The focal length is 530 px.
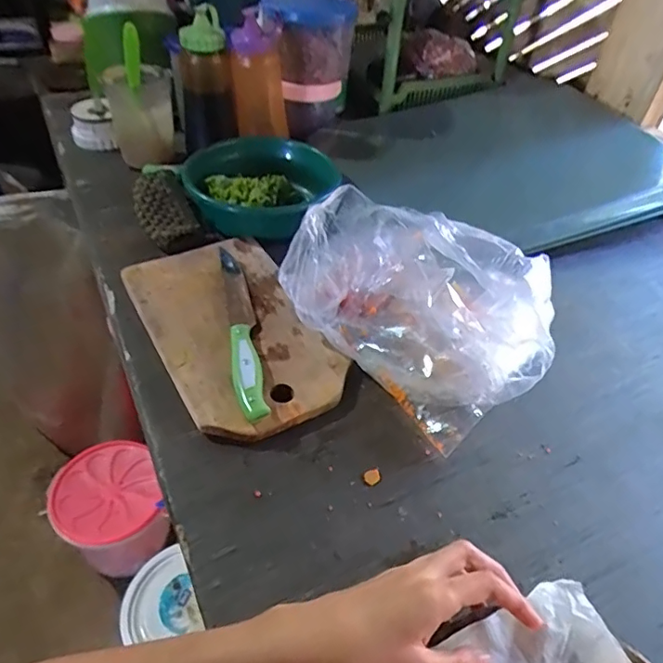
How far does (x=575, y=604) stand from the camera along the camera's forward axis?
0.337 m

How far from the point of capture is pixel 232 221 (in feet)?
2.075

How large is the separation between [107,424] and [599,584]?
126.9 centimetres

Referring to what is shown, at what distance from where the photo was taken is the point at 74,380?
1.319 metres

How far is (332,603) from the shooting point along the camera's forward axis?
0.306 m

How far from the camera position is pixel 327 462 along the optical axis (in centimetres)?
44.2

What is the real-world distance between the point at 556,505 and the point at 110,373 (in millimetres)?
1100

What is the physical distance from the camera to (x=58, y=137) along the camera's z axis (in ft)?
2.813

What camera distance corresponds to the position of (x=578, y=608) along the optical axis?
0.336 metres

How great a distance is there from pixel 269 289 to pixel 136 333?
145mm

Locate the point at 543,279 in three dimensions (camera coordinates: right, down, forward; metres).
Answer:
(0.199, -0.048, 0.497)

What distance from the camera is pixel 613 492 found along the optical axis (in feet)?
1.442

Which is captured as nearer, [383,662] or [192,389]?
[383,662]

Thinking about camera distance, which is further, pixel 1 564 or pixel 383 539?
pixel 1 564

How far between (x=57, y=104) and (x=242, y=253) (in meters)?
0.581

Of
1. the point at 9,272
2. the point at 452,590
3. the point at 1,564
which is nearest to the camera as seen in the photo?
the point at 452,590

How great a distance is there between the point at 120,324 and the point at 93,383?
864 millimetres

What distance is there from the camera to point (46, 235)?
1063 millimetres

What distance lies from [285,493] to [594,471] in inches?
10.37

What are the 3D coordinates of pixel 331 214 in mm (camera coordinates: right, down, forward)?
(0, -121, 546)

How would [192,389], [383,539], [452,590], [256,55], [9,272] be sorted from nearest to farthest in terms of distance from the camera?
1. [452,590]
2. [383,539]
3. [192,389]
4. [256,55]
5. [9,272]

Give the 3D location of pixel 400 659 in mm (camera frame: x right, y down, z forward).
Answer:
(36, 173, 279)
